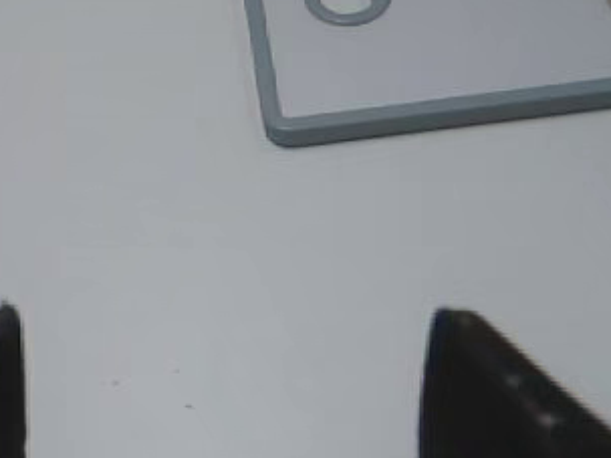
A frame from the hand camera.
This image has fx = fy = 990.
<question>Of the two, point <353, 321> and point <517, 400>, which is closest to the camera? Tell me briefly.</question>
<answer>Going with point <517, 400>.</answer>
<question>Quick one: depth of the board seen at <519, 97>? Tell me briefly.</question>
<answer>The depth is 0.427 meters.</answer>
<question>Can you tell how far point <166, 15> is from the camera? Tell me briefly.</question>
<answer>The camera is 0.469 meters from point <166, 15>.</answer>
<question>How far away from the viewer does point <204, 118> sit? Tell me briefly.</question>
<answer>0.434 meters from the camera.</answer>
<question>If I'm looking through this camera, how far away is point <83, 71>? Tell me briefly.</question>
<answer>Approximately 0.452 meters.</answer>
<question>please estimate depth for point <347, 170>
Tell me briefly.</question>
<answer>It's 0.417 meters away.</answer>
<question>Let me check the distance from the board seen at <519, 97> to point <517, 400>. Tell me briefly.</question>
<answer>roughly 0.343 meters</answer>
<question>please estimate depth for point <345, 180>
Tell me briefly.</question>
<answer>0.414 meters from the camera.</answer>
